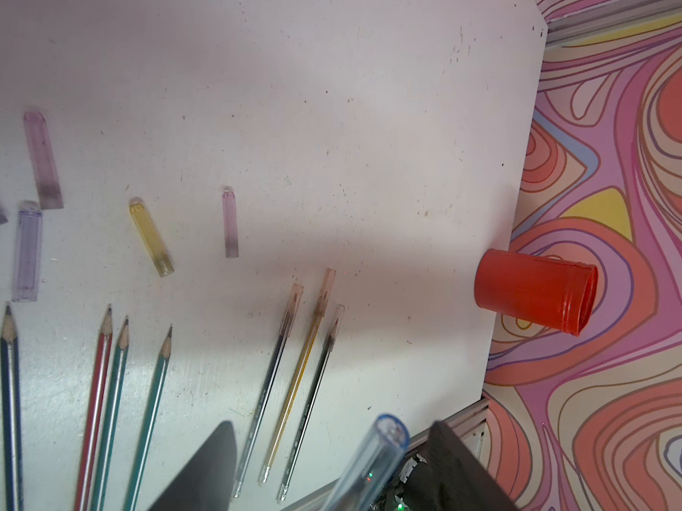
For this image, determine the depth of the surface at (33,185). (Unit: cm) 17.2 cm.
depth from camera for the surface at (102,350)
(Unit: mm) 202 mm.
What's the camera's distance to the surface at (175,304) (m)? 0.231 m.
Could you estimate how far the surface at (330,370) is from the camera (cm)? 35.2 cm.
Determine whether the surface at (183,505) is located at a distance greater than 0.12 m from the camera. No.
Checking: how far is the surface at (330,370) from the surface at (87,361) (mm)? 221 mm.
